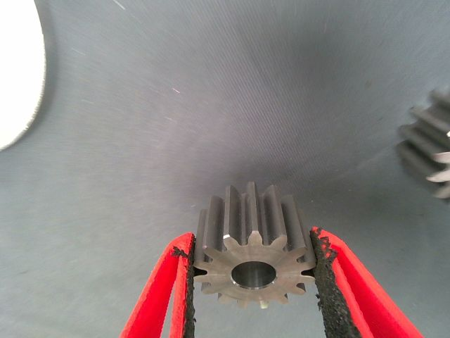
**Question:** Give me the range from the camera to the small gear.
[A] 46mm
[B] 82mm
**Answer:** [B]

**Question:** How wide is the small gear, so I know how far to open the claw?
[A] 19mm
[B] 10mm
[C] 37mm
**Answer:** [C]

